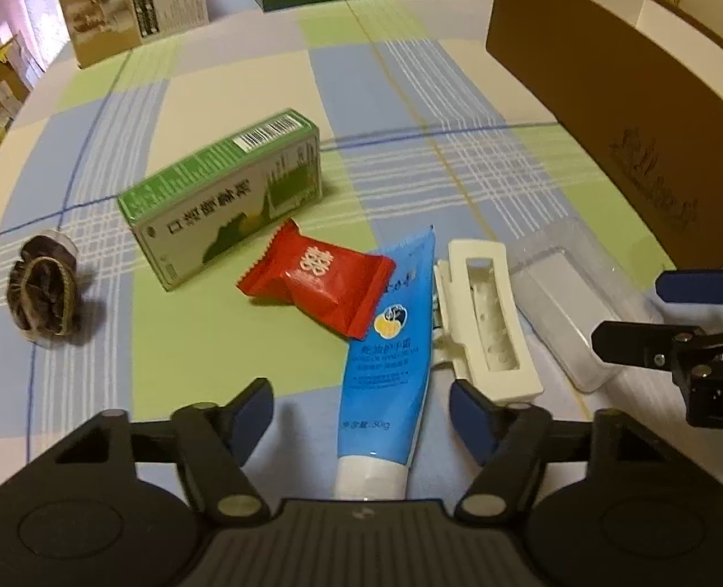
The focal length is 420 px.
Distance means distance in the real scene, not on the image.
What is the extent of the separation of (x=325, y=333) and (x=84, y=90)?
0.41 metres

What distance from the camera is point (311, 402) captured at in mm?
188

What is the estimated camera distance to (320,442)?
0.582ft

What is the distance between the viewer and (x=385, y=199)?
0.26m

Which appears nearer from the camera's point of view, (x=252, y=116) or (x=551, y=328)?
(x=551, y=328)

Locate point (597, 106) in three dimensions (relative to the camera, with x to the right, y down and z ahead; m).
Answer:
(0.186, -0.147, 0.267)

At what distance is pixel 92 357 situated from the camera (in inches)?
7.65

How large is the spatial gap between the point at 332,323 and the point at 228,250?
8.3 cm

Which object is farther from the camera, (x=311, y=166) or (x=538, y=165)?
(x=538, y=165)

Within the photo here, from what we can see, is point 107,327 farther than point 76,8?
No

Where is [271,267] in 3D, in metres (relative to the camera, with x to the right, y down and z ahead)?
(-0.044, -0.013, 0.202)

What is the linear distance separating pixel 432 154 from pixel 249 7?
0.39m

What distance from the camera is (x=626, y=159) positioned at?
256mm

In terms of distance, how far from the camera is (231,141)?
209 mm

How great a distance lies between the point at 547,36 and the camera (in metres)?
0.29

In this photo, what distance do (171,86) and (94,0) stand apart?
18.8cm

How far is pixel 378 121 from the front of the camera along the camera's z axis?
30.6 centimetres

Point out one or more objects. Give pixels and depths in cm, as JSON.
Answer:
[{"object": "green box", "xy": [223, 198], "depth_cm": 20.4}, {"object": "white hair clip", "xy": [486, 315], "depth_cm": 18.6}, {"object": "dark scrunchie", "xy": [41, 293], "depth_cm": 17.5}, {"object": "blue tube", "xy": [386, 371], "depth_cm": 17.6}, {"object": "red candy packet", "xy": [318, 282], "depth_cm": 19.6}]
